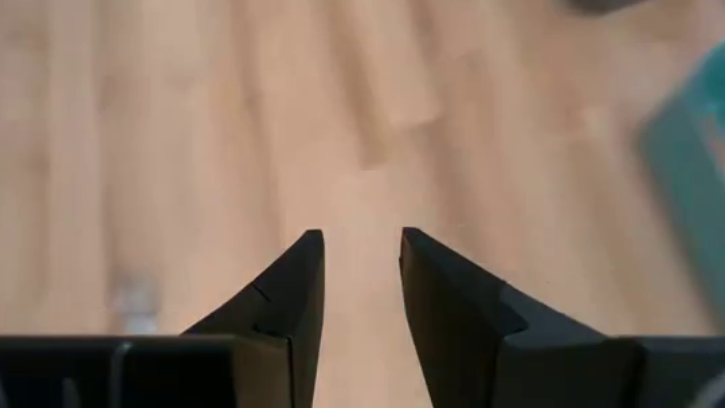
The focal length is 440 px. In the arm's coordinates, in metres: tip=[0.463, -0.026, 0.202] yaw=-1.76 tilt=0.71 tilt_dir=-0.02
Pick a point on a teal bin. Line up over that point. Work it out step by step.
Teal bin: pixel (700, 134)
Where the gripper would land: (383, 295)
Error right in the image ≈ 0.174 m
Error up in the image ≈ 0.078 m
Image right, in the arm's axes = (cos(yaw), sin(yaw)) = (cos(-1.76), sin(-1.76)) = (-0.188, -0.982)
Image up, in the arm's axes = (-sin(yaw), cos(yaw)) = (0.982, -0.188)
Move = error right × image right + error up × image up = 0.174 × (-0.188, -0.982) + 0.078 × (0.982, -0.188) = (0.044, -0.186) m
Goal = tip + move = (0.463, -0.026) + (0.044, -0.186) = (0.507, -0.212) m
Distance to move = √(0.044² + (-0.186)²) = 0.191 m
Already lined up (within 0.02 m)? 0.191 ≥ 0.02, so no
